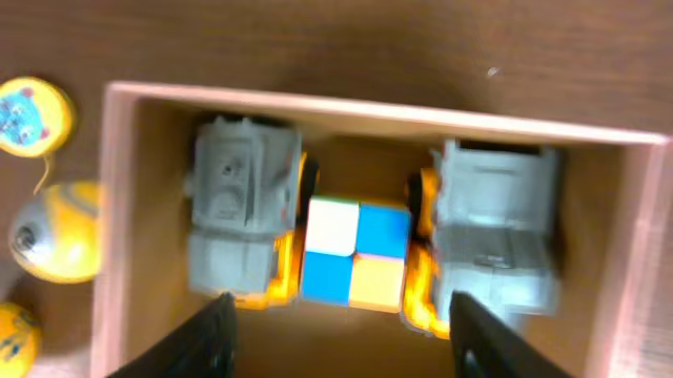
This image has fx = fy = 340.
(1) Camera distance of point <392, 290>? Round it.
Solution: roughly 17 cm
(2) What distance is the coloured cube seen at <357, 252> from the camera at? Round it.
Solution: roughly 17 cm
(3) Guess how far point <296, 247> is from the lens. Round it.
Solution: roughly 18 cm
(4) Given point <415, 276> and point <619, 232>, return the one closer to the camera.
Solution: point <619, 232>
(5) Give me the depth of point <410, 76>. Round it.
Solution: roughly 21 cm
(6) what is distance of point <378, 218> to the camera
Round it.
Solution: roughly 17 cm
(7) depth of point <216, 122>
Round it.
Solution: roughly 15 cm
